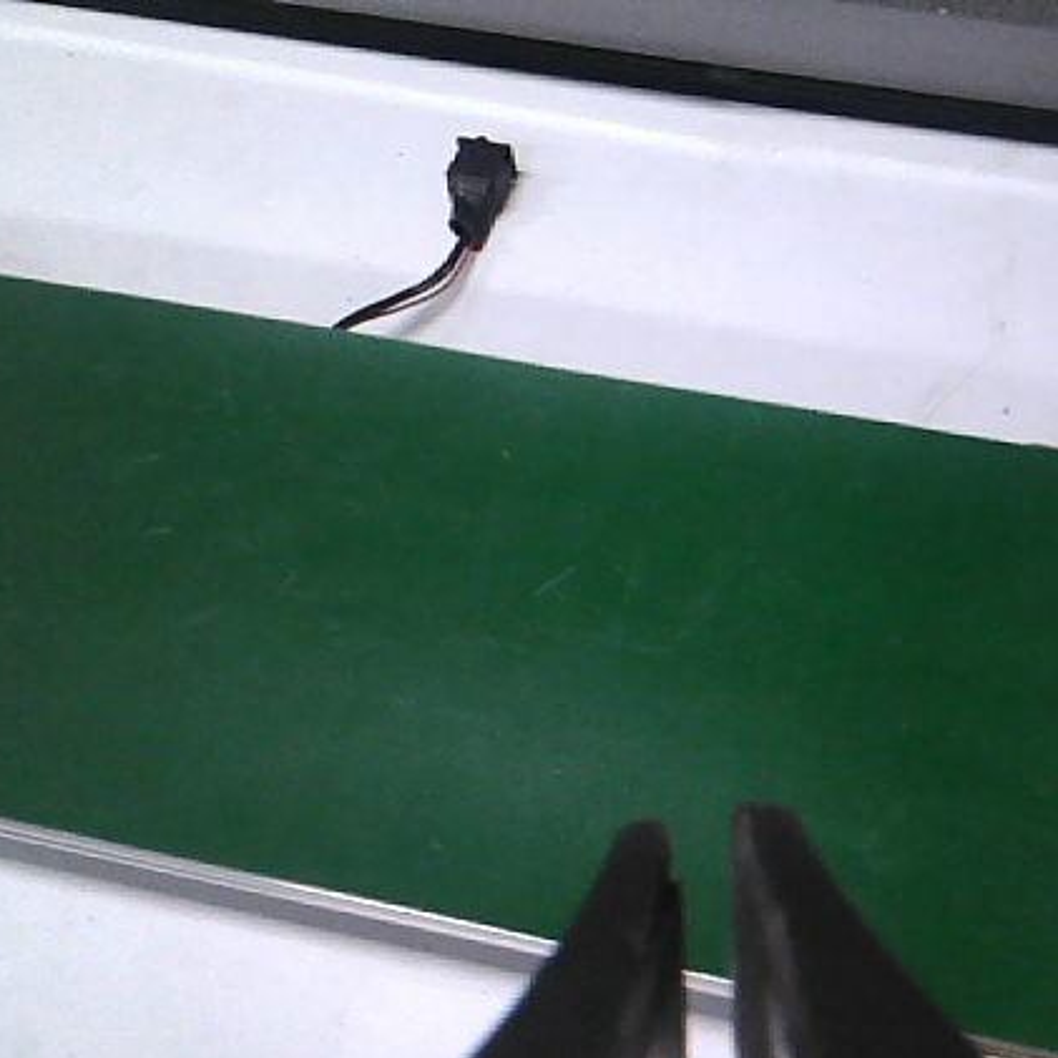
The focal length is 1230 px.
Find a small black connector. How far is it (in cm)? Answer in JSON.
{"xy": [481, 177], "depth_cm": 44.4}
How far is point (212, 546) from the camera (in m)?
0.320
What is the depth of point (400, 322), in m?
0.433
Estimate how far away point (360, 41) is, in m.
0.495
